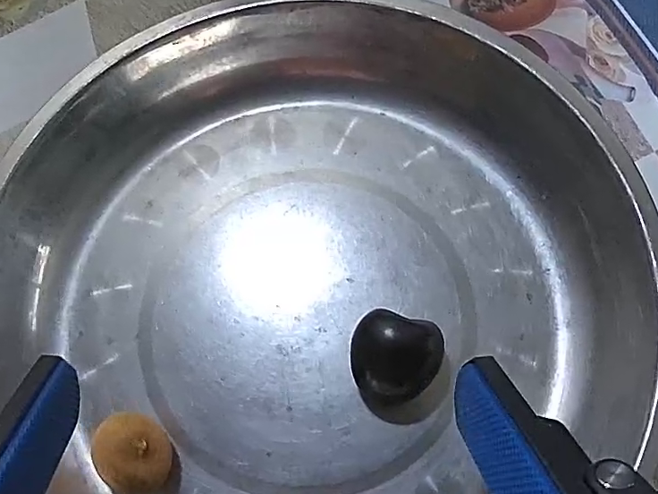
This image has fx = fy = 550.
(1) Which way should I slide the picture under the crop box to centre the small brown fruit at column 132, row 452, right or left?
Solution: Right.
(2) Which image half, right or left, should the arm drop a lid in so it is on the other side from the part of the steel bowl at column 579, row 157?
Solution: Left.
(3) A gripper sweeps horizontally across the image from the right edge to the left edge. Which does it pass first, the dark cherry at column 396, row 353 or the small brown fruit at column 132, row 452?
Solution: The dark cherry.
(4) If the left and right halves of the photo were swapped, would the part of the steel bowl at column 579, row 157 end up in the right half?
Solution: No.
